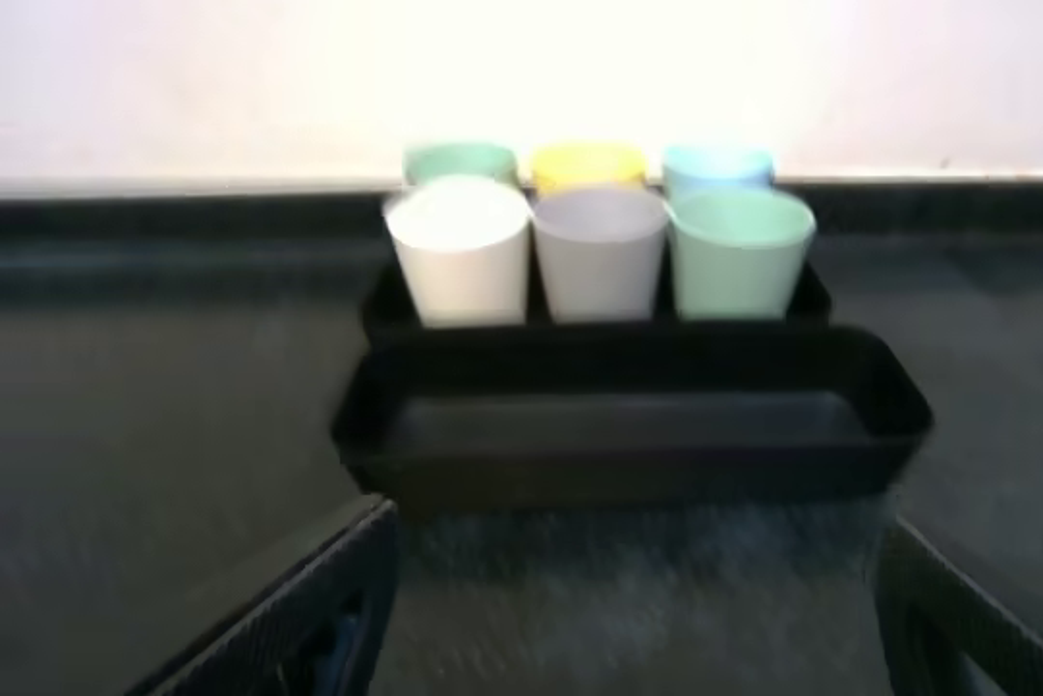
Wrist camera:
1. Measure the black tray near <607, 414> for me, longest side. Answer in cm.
It's about 28.6 centimeters long.
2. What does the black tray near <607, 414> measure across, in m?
It's about 0.098 meters across.
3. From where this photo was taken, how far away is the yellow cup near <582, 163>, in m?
Close to 0.469 meters.
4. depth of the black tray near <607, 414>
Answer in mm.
359 millimeters or so.
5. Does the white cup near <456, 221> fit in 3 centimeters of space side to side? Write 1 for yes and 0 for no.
0
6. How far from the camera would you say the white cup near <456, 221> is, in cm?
Maybe 39.0 centimeters.
